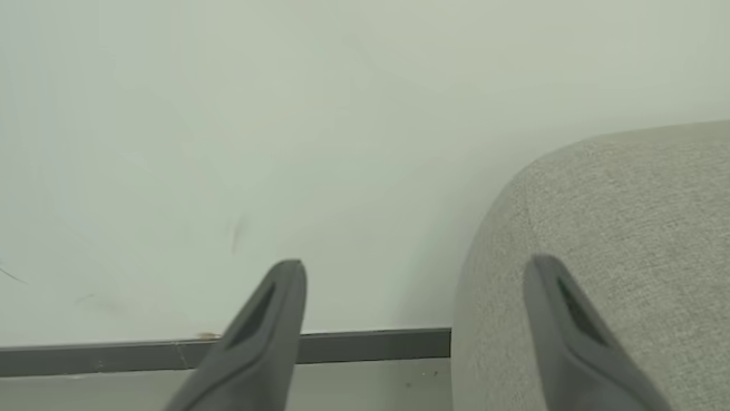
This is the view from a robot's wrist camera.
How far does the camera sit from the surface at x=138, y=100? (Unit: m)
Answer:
Approx. 0.451 m
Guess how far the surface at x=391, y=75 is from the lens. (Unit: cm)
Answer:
Approx. 42.9 cm
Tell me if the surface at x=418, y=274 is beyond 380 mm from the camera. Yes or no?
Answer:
Yes
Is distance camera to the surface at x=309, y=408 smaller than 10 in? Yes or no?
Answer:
No
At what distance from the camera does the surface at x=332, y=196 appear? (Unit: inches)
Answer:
Approx. 19.5 in
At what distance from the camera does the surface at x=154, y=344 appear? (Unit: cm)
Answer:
Approx. 61.3 cm
